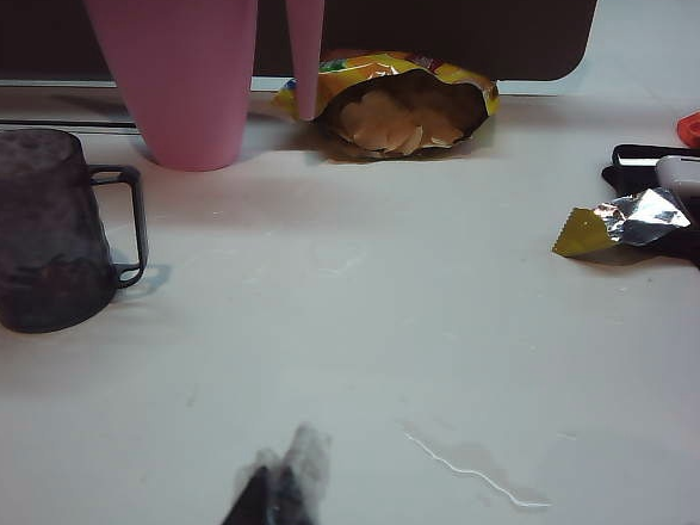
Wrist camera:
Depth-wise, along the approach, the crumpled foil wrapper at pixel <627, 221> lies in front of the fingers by 10.7 inches.
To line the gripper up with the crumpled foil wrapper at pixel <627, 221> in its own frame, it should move 8.2 inches right and 3.3 inches down.
